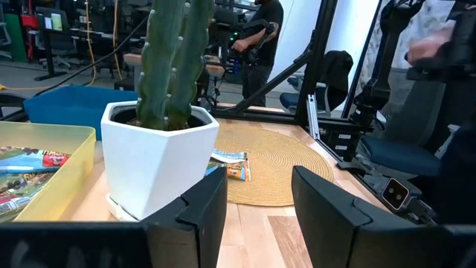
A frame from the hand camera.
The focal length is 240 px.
How far sideways, vertically and forward or back is the cactus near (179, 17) from the tool tip? I need it in centimetres. A rough figure will do. Digits only. Positive means right and up and forward.
=> (-7, 9, 17)
